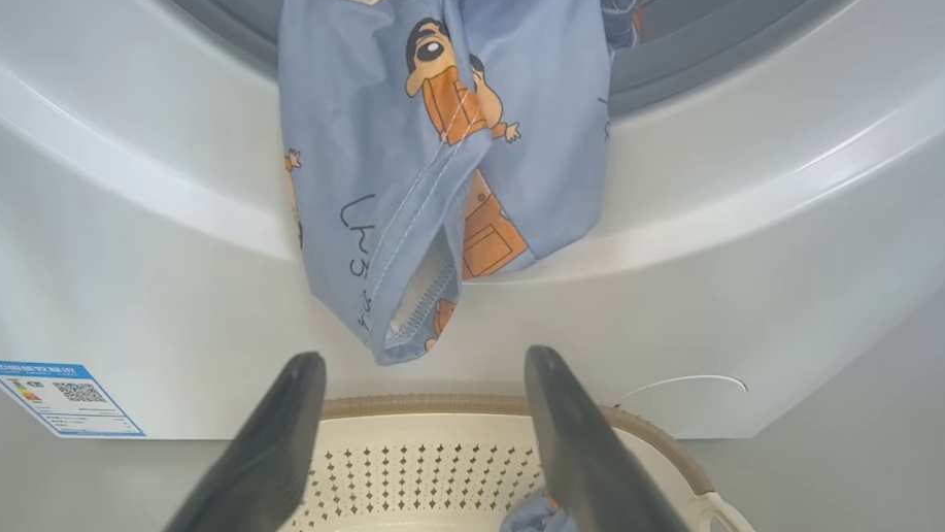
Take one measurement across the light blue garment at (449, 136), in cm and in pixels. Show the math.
Actual span ≈ 12.0 cm
Opposite edges: (285, 168), (606, 106)
Span in pixels = sqrt((606 - 285)^2 + (168 - 106)^2) = 327 px
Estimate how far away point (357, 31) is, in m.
0.173
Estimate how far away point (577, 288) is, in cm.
26.5
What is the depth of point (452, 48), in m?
0.168
